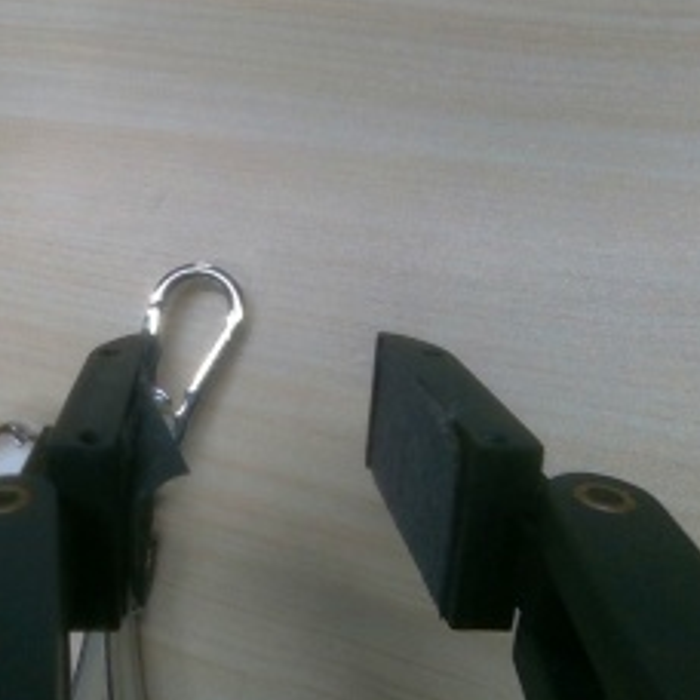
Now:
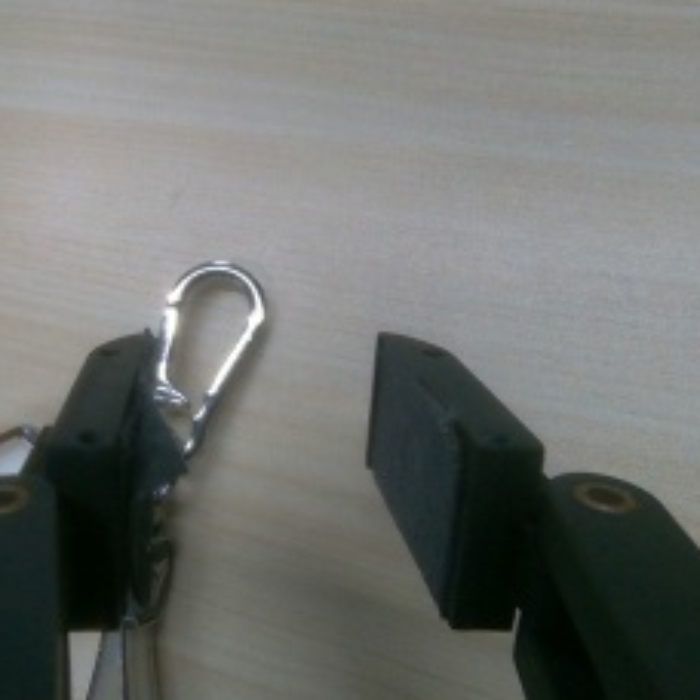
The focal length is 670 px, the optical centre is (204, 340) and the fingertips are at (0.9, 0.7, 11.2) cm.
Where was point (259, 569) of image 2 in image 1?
[240, 560]
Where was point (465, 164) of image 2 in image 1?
[435, 168]
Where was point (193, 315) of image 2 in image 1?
[173, 314]
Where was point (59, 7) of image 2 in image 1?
[47, 17]
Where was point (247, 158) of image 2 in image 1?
[227, 163]
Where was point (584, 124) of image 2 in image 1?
[549, 129]
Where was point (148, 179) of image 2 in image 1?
[132, 183]
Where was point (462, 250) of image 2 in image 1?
[432, 250]
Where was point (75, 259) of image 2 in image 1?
[61, 261]
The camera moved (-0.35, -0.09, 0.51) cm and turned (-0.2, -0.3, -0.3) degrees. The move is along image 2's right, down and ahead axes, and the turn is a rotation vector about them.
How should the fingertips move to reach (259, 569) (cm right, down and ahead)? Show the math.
Same point in image 1: (240, 560)
Lens distortion: small
Without the rotation = (240, 560) rotated by (0.2, 0.3, 0.3) degrees = (242, 558)
Disparity in x = 242 - 259 = -17 px
Pixels from centre = 242 - 204 = 38 px
Depth = (focal length · move right - pixels from centre · move ahead) / disparity = (670 · (-0.35) - 38 · 0.51) / (-17) = (-234.5 - 19.38) / (-17) = -253.88 / (-17) = 14.9 cm
Right of the camera = (x - centre x) · depth / focal length = (259 - 204) · 14.9 / 670 = 1.2 cm
Down from the camera = (y - centre y) · depth / focal length = (569 - 340) · 14.9 / 670 = 5.1 cm
From the fingertips = (right, down, depth) - fingertips = (1.2, 5.1, 14.9) - (0.9, 0.7, 11.2) = (0.3, 4.4, 3.7) cm
Would the fingertips close on that exact spot? no
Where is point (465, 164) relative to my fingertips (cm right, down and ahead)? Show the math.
Same point in image 1: (435, 168)
Lens distortion: small
Without the rotation = (435, 168) rotated by (0.2, 0.3, 0.3) degrees = (440, 166)
Disparity in x = 440 - 465 = -25 px
Pixels from centre = 440 - 204 = 236 px
Depth = (focal length · move right - pixels from centre · move ahead) / disparity = (670 · (-0.35) - 236 · 0.51) / (-25) = (-234.5 - 120.36) / (-25) = -354.86 / (-25) = 14.2 cm
Right of the camera = (x - centre x) · depth / focal length = (465 - 204) · 14.2 / 670 = 5.5 cm
Down from the camera = (y - centre y) · depth / focal length = (164 - 340) · 14.2 / 670 = -3.7 cm
From the fingertips = (right, down, depth) - fingertips = (5.5, -3.7, 14.2) - (0.9, 0.7, 11.2) = (4.6, -4.4, 3.0) cm
Would the fingertips close on that exact spot? no
